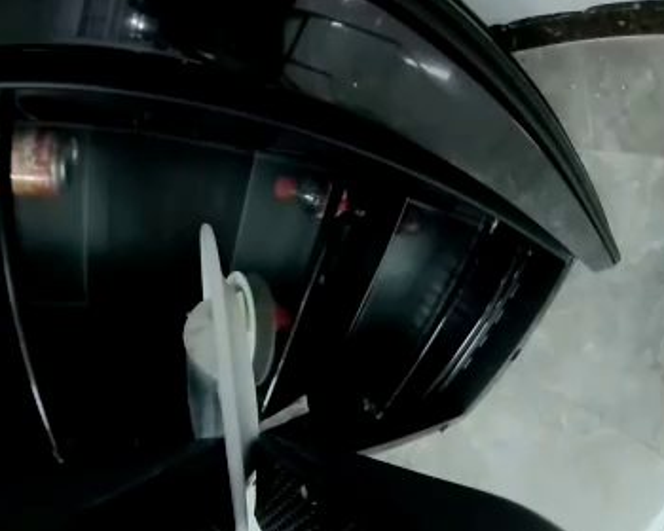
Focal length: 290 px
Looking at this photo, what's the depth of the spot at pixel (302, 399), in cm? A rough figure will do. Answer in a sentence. The camera is separated from the spot at pixel (302, 399) by 34 cm.
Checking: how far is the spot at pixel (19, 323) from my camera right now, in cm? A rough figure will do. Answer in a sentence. The estimated depth of the spot at pixel (19, 323) from the camera is 10 cm.
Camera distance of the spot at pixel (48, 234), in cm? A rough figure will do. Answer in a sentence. The photo places the spot at pixel (48, 234) at a depth of 24 cm.
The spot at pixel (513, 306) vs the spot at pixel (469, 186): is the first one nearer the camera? Nope
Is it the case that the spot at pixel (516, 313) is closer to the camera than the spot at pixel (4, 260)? Nope
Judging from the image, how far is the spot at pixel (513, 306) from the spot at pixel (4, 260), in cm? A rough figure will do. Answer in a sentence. The straight-line distance between the spot at pixel (513, 306) and the spot at pixel (4, 260) is 60 cm.
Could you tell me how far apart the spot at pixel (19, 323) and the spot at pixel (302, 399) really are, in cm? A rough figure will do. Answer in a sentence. The distance of the spot at pixel (19, 323) from the spot at pixel (302, 399) is about 31 cm.
